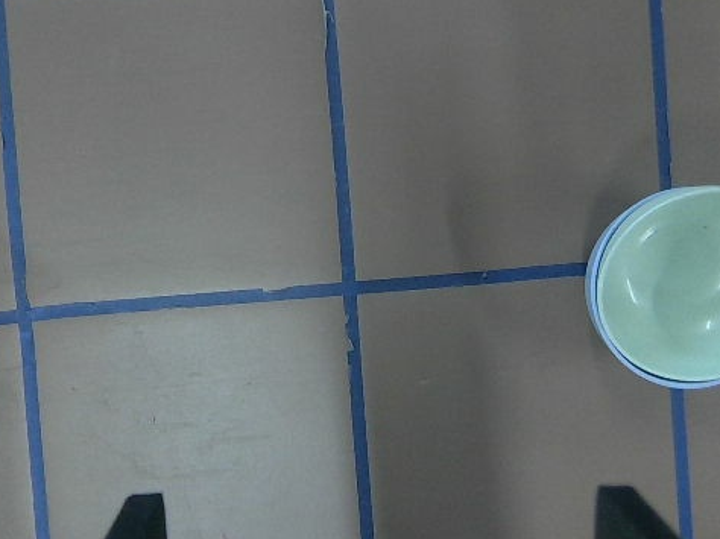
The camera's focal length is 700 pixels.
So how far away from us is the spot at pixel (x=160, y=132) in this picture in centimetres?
49.8 cm.

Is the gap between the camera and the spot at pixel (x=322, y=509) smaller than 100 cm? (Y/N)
Y.

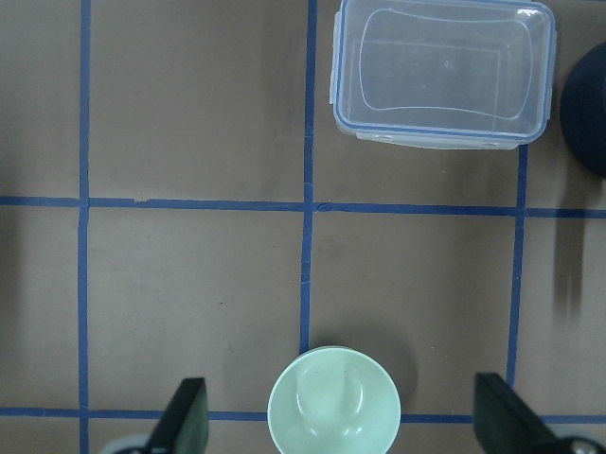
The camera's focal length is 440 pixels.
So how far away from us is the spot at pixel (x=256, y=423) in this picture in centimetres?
49.6 cm.

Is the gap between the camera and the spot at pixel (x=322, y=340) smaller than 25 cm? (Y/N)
N.

